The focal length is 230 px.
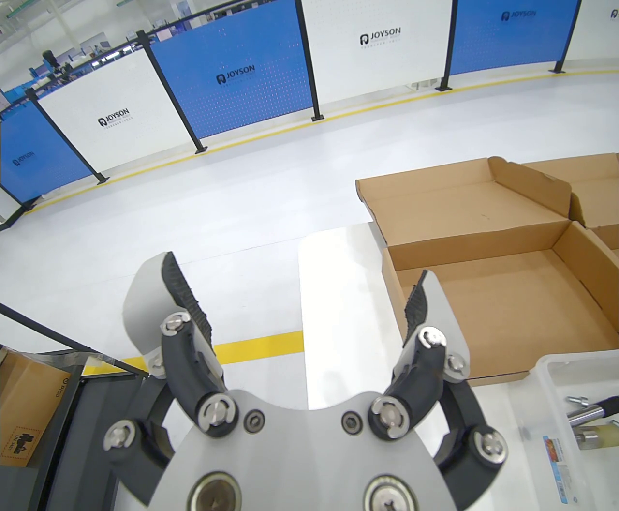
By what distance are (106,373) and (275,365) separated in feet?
2.059

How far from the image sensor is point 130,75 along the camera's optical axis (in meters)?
2.125

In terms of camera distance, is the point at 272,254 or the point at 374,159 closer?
the point at 272,254

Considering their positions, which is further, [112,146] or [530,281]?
[112,146]

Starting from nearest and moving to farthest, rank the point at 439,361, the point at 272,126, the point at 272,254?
the point at 439,361 → the point at 272,254 → the point at 272,126

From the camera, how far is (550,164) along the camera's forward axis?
488 mm

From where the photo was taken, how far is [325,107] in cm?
273.0

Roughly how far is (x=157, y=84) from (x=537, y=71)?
421.1 centimetres

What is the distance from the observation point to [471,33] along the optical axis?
2093mm

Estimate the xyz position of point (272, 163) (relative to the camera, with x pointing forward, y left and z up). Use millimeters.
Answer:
(2159, 271, 910)

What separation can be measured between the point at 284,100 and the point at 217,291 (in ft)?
7.908

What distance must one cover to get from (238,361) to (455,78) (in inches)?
143.96

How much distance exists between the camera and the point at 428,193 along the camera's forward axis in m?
0.512

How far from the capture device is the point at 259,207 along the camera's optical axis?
5.717 feet

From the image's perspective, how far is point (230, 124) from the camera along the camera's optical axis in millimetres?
2675

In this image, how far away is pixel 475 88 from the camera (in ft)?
7.849

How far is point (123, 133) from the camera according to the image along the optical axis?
2.455 meters

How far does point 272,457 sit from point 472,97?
3340 millimetres

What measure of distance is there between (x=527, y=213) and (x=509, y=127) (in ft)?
7.207

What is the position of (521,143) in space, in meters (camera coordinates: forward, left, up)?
(1.614, -1.659, 0.884)

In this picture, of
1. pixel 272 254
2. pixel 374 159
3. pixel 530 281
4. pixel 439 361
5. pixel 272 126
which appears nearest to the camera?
pixel 439 361

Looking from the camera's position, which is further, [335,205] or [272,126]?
[272,126]

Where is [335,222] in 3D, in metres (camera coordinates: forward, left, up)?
(1.472, -0.217, 0.244)
